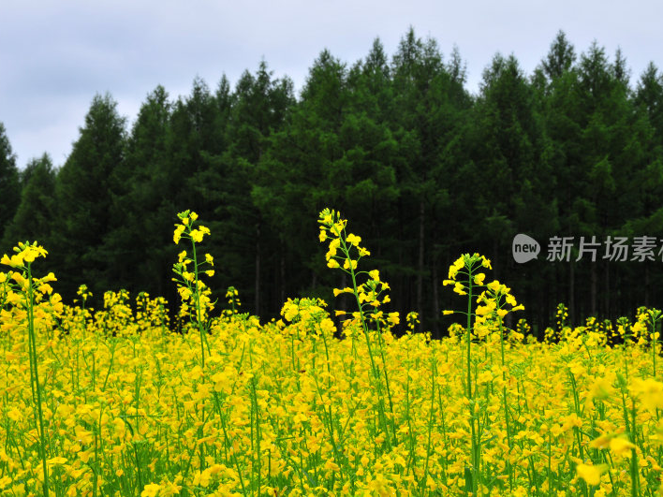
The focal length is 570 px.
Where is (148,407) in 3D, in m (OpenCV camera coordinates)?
(-1.39, 1.21, 4.39)

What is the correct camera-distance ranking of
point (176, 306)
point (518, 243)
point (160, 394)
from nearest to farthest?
point (160, 394) < point (518, 243) < point (176, 306)

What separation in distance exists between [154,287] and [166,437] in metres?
24.6

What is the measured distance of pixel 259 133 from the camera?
25.0 meters

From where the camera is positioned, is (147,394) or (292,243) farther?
(292,243)

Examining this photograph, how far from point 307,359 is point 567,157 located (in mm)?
20559

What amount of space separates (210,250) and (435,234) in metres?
9.73

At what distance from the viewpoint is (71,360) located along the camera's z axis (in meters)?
5.94

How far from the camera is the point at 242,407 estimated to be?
2456 mm

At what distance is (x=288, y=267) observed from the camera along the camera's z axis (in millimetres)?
27778

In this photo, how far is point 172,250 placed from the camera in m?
24.8

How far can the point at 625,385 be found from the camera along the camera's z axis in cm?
146

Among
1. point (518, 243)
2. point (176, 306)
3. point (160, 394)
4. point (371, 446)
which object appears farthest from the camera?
point (176, 306)

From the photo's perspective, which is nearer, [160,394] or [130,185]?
[160,394]

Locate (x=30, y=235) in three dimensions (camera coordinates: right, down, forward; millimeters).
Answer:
(-16018, -698, 30812)

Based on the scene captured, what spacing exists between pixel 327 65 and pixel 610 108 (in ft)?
36.6

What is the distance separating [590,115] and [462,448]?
21859 mm

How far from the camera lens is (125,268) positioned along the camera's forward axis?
88.8 ft

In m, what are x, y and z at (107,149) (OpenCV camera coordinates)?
(-11.35, -5.03, 29.23)

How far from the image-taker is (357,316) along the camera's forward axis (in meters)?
3.45

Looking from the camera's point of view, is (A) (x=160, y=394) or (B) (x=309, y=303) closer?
(B) (x=309, y=303)

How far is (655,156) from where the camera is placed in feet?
79.5

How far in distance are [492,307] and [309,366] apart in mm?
1158
